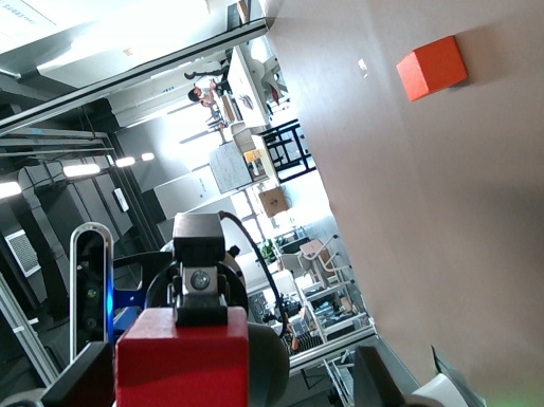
In the gripper frame, the block located at 181,394's up/down displacement from the approach line is 1.8 centimeters down.
In the photo, the block located at 181,394 is found to the left of the gripper.
